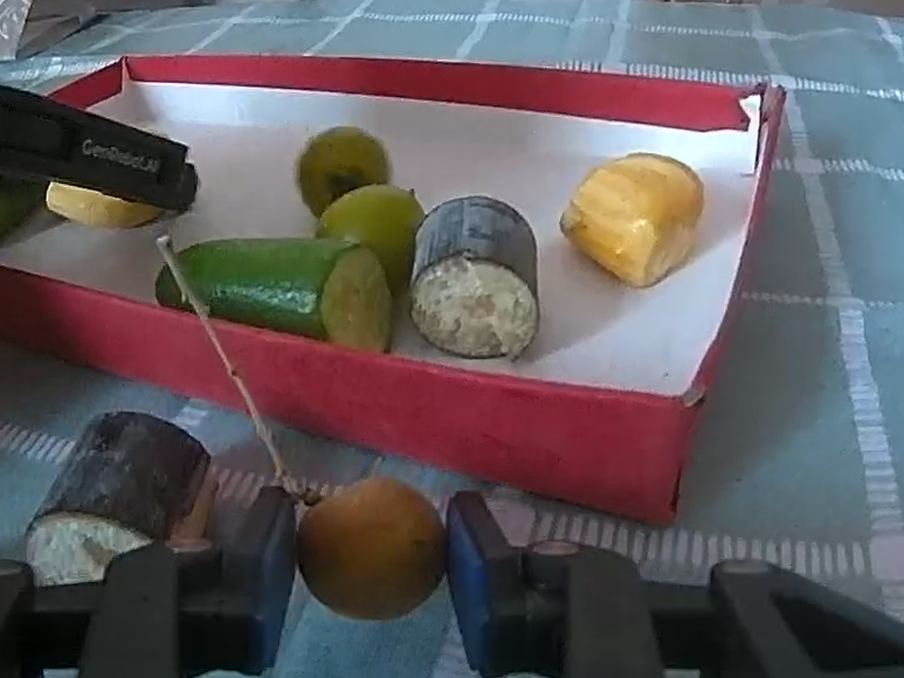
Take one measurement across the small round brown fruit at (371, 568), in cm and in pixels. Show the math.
Physical span ≈ 2.2 cm
Endpoints: (371, 477), (371, 620)
Span in the image = 620 − 477 = 143 px
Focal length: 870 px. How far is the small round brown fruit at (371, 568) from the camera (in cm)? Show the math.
Distance from the camera = focal length × physical span ÷ span in the image = 870 × 2.2 ÷ 143 = 13.4 cm
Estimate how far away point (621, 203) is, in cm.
25.3
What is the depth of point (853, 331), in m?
0.232
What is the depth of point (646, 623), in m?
0.078
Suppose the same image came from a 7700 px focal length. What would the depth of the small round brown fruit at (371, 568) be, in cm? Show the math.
Distance from the camera = focal length × physical span ÷ span in the image = 7700 × 2.2 ÷ 143 = 118.5 cm
